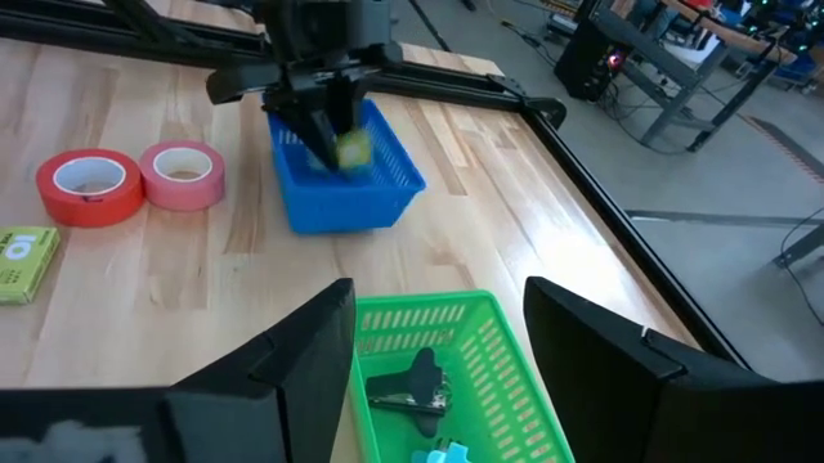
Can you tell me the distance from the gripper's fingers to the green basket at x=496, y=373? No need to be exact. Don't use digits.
Eight inches.
